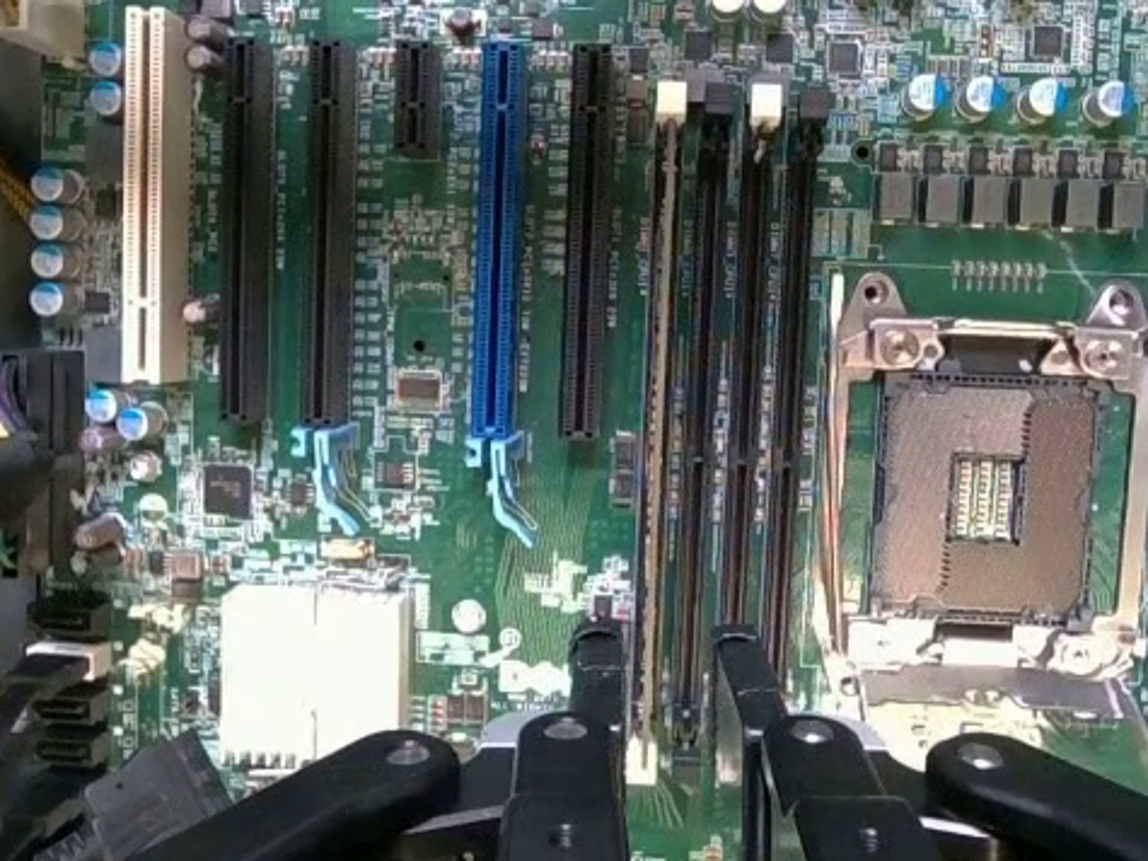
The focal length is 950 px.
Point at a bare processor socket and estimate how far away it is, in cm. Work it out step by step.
Location: (987, 494)
Edge pixels: (976, 617), (993, 378)
Size in pixels = √((993 − 976)² + (617 − 378)²) = 240 px
Physical size ≈ 5.6 cm
Distance from the camera = focal length × physical size ÷ size in pixels = 950 × 5.6 ÷ 240 = 22.2 cm
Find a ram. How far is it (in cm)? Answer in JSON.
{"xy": [656, 397], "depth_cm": 22.4}
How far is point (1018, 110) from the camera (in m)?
0.217
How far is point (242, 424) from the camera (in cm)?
23.4
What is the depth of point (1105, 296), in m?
0.218
